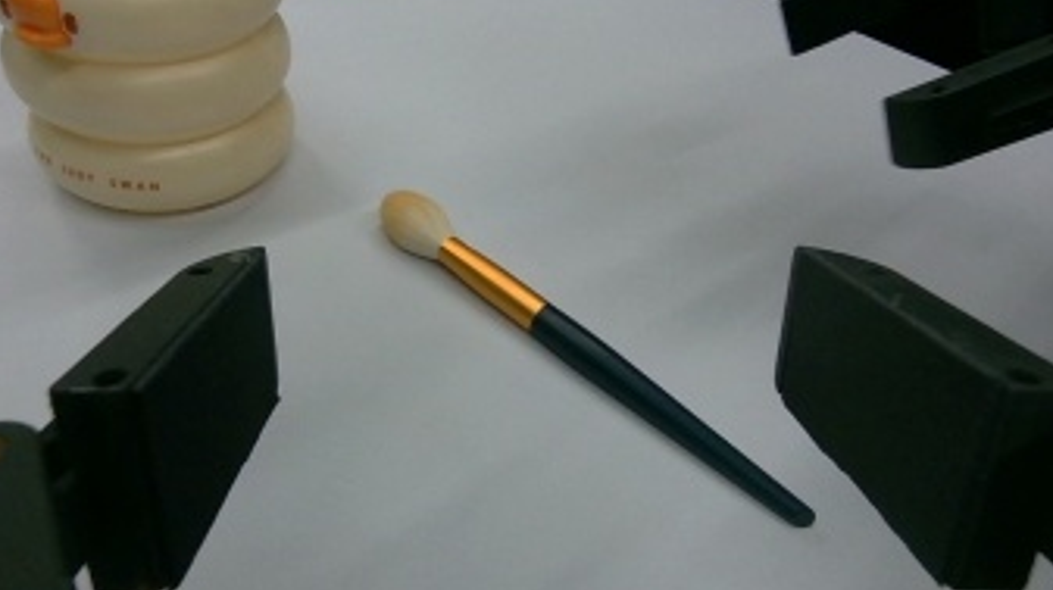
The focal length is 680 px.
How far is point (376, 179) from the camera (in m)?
0.305
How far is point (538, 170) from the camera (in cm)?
32.7
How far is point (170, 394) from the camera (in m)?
0.071
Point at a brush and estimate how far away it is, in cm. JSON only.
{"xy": [417, 226], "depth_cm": 26.0}
